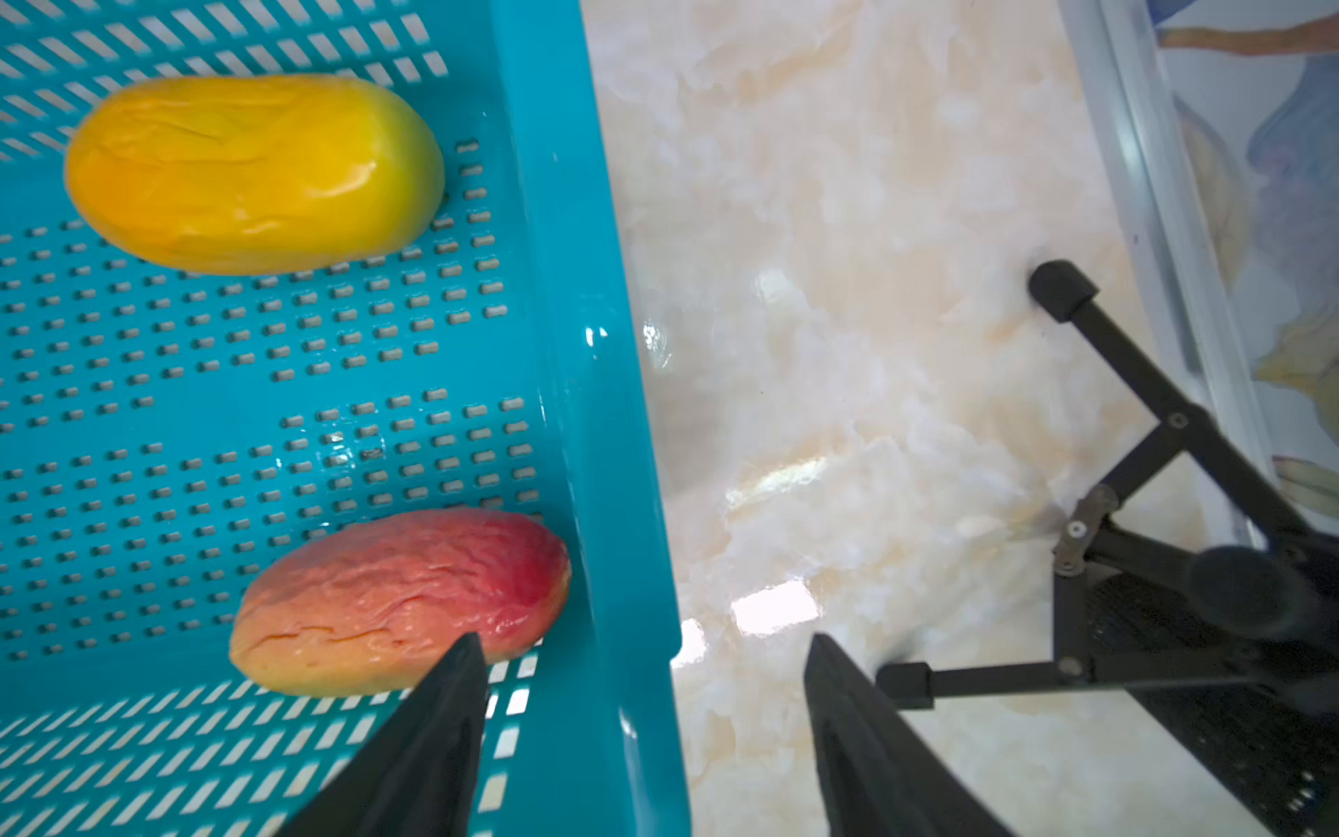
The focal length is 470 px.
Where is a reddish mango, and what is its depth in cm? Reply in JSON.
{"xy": [398, 600], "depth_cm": 14.3}
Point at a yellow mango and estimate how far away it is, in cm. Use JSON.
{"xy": [254, 175], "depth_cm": 13.9}
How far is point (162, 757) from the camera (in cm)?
15.9
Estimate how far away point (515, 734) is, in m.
0.148
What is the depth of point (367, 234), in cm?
15.5
